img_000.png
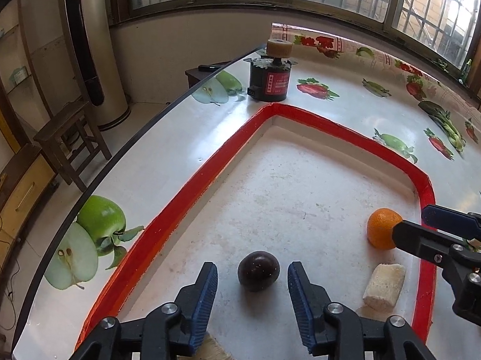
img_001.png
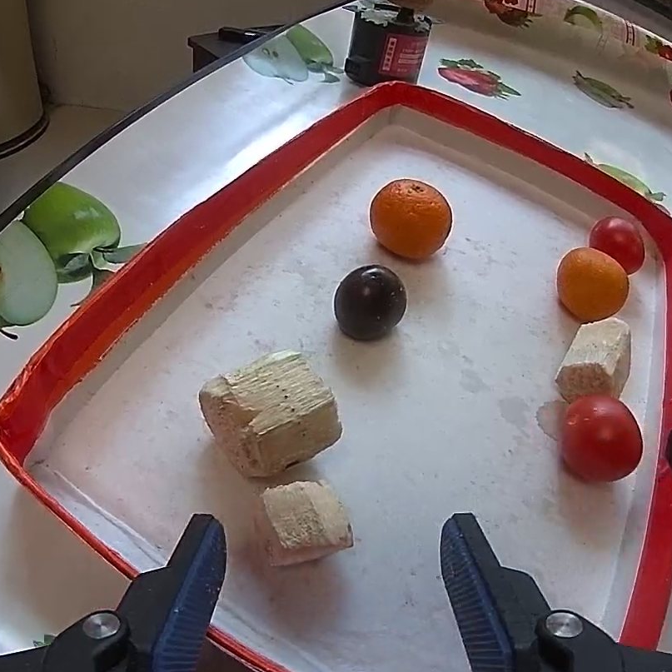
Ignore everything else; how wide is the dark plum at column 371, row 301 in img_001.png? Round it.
3 centimeters

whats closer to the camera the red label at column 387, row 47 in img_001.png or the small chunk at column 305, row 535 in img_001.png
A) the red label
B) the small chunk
B)

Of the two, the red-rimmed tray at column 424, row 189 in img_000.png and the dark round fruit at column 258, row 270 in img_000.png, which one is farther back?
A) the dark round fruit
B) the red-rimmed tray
B)

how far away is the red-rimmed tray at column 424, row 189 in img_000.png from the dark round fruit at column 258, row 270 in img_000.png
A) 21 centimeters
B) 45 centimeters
A)

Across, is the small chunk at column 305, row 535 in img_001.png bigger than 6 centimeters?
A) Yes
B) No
B)

